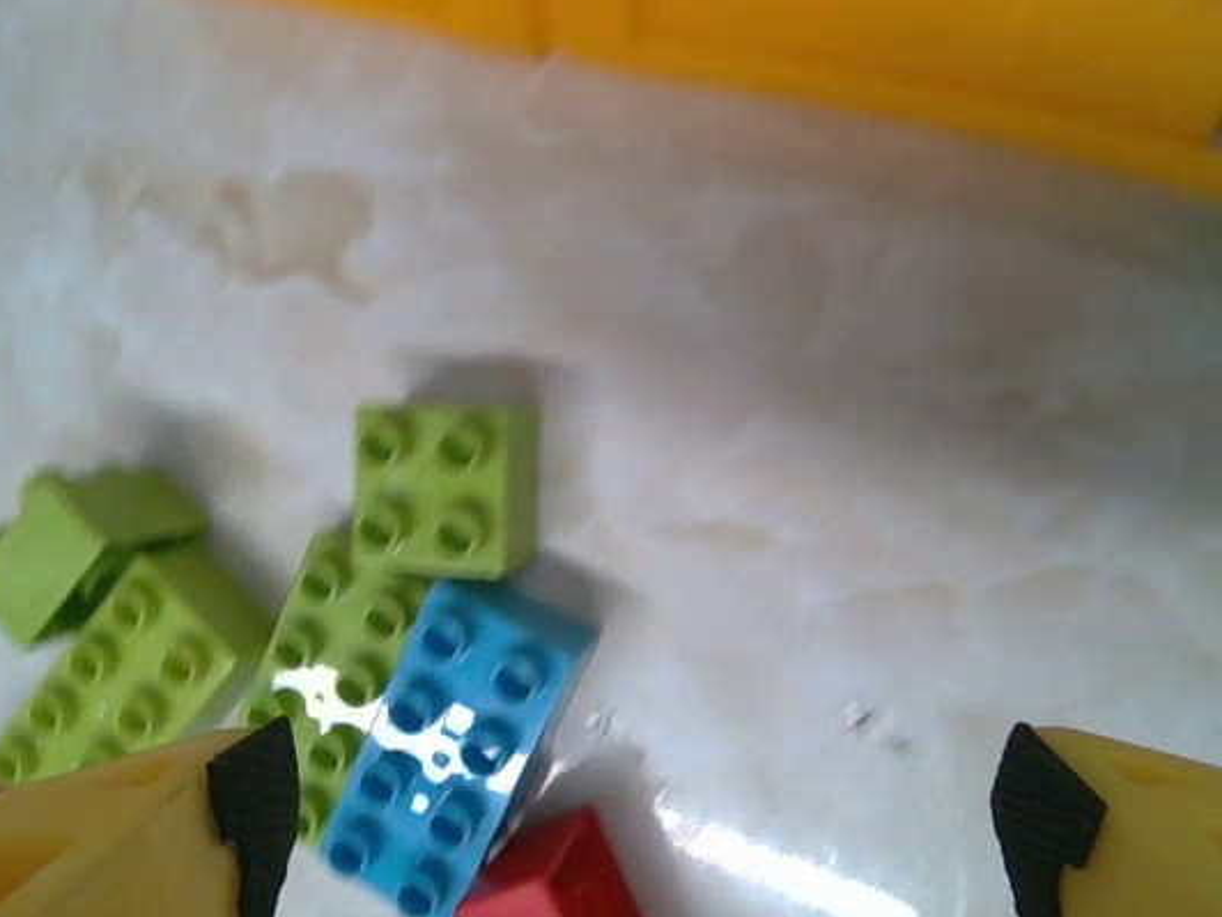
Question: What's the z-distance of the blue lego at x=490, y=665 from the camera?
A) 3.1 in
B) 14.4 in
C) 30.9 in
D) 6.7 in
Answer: D

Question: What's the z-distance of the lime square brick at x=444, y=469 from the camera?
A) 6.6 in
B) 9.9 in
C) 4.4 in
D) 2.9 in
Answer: A

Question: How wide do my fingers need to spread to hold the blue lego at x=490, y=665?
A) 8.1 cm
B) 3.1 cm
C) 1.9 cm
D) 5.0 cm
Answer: B

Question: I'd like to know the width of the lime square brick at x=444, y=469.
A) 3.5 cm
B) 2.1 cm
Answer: A

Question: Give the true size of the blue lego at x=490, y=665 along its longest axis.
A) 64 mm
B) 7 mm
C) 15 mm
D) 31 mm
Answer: A

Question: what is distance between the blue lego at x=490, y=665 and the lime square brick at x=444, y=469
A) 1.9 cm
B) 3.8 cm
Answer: B

